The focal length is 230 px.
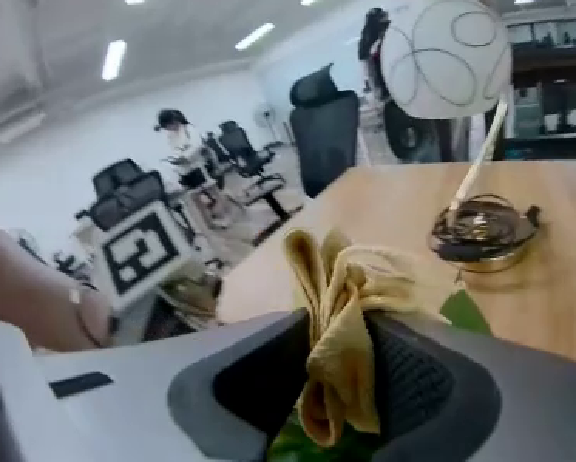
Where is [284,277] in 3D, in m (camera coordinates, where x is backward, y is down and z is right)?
(-0.444, 0.087, -0.007)

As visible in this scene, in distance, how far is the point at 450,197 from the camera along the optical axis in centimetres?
40.8

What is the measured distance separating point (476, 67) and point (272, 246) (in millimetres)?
494

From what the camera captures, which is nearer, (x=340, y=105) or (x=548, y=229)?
(x=548, y=229)

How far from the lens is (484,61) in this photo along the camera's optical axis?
0.355 feet

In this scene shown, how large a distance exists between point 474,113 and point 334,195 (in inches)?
19.35

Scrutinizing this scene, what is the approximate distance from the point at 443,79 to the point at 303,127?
1.149 meters

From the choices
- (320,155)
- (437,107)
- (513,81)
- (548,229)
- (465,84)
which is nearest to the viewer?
(465,84)

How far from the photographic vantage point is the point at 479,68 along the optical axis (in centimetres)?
11.3

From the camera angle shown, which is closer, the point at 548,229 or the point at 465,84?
the point at 465,84

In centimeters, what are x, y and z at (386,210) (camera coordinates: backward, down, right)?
(-46.9, -4.0, 21.0)

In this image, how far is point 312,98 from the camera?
3.472ft

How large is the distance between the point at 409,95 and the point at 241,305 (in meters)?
0.414

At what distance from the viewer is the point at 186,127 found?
6.685ft

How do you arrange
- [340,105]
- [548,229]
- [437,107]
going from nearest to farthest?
[437,107], [548,229], [340,105]

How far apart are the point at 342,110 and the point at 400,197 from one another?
0.650 metres

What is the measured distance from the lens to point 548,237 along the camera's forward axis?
216 mm

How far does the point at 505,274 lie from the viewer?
0.227 metres

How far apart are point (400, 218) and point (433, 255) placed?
0.127 meters

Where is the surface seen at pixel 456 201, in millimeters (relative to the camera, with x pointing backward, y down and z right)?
(-240, -32, 207)

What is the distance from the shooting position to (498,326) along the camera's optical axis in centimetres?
19.0

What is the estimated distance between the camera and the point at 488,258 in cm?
23.0

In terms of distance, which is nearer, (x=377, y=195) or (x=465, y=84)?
(x=465, y=84)
